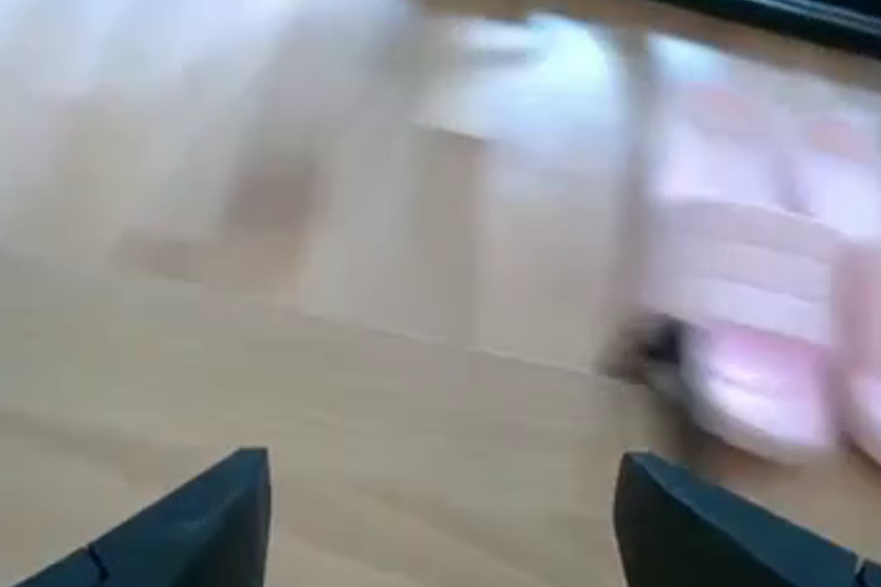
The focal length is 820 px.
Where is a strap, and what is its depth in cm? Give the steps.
Pixel: (745, 266)
Opposite edges: (658, 254), (833, 283)
Size in the image = √((833 − 658)² + (283 − 254)²) = 177 px
Real size ≈ 8.6 cm
Distance = focal length × real size / size in the image = 820 × 8.6 / 177 = 39.8 cm
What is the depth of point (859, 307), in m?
0.419
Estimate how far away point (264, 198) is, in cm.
44.4
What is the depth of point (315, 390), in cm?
21.8
